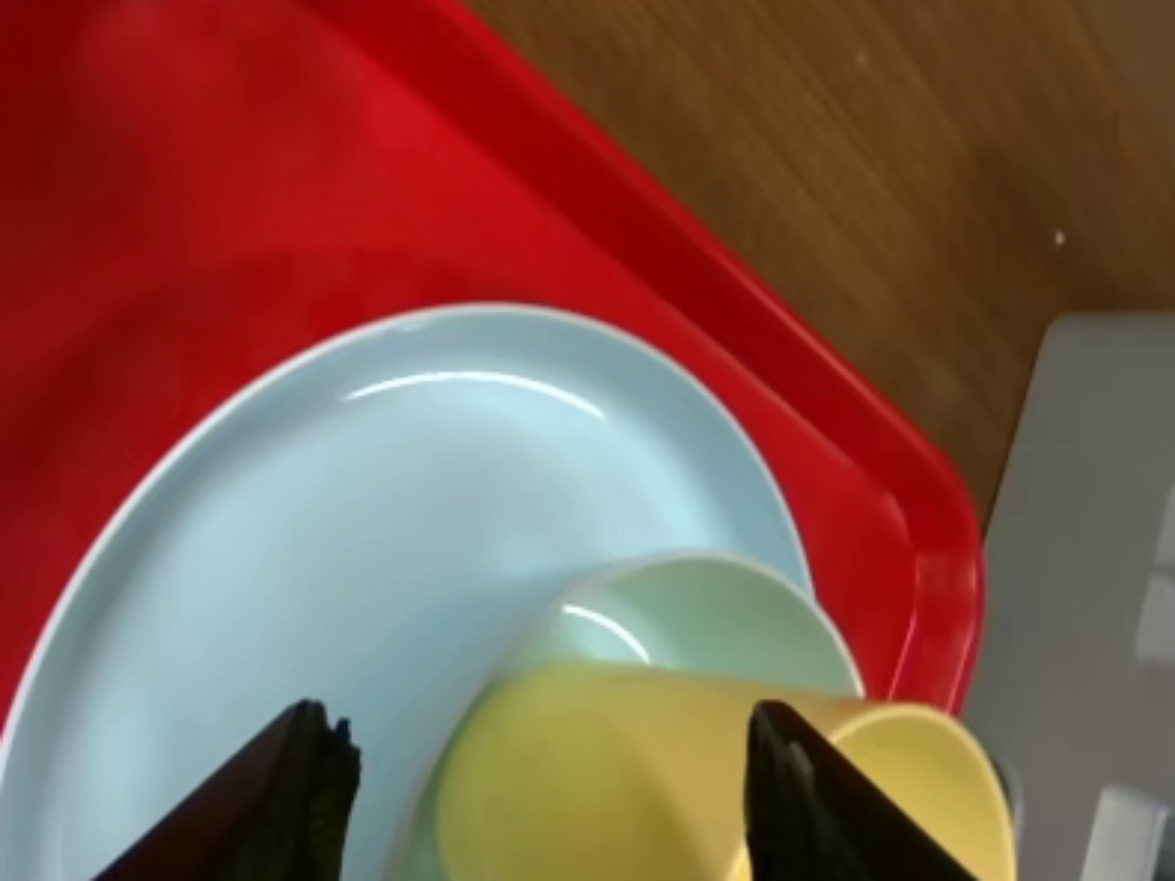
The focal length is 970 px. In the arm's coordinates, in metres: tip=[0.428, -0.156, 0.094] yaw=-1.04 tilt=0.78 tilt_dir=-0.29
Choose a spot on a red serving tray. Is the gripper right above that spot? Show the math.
Red serving tray: pixel (206, 153)
Spot straight below the gripper: (224, 614)
Gap right in the image ≈ -0.006 m
Gap up in the image ≈ 0.083 m
Image right, in the arm's axes = (cos(yaw), sin(yaw)) = (cos(-1.04), sin(-1.04)) = (0.506, -0.862)
Image up, in the arm's axes = (-sin(yaw), cos(yaw)) = (0.862, 0.506)
Move = gap right * image right + gap up * image up = -0.006 * (0.506, -0.862) + 0.083 * (0.862, 0.506) = (0.069, 0.047) m
Target = tip + move = (0.428, -0.156) + (0.069, 0.047) = (0.497, -0.109) m
Distance to move = sqrt(0.069^2 + 0.047^2) = 0.083 m
Lined up (within 0.02 m)? 0.083 >= 0.02, so no
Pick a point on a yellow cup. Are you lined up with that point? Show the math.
Yellow cup: pixel (590, 811)
Spot straight below the gripper: (224, 614)
Gap right in the image ≈ 0.036 m
Gap up in the image ≈ -0.024 m
Image right, in the arm's axes = (cos(yaw), sin(yaw)) = (cos(-1.04), sin(-1.04)) = (0.506, -0.862)
Image up, in the arm's axes = (-sin(yaw), cos(yaw)) = (0.862, 0.506)
Move = gap right * image right + gap up * image up = 0.036 * (0.506, -0.862) + (-0.024) * (0.862, 0.506) = (-0.002, -0.043) m
Target = tip + move = (0.428, -0.156) + (-0.002, -0.043) = (0.426, -0.199) m
Distance to move = sqrt((-0.002)^2 + (-0.043)^2) = 0.043 m
Lined up (within 0.02 m)? 0.043 >= 0.02, so no
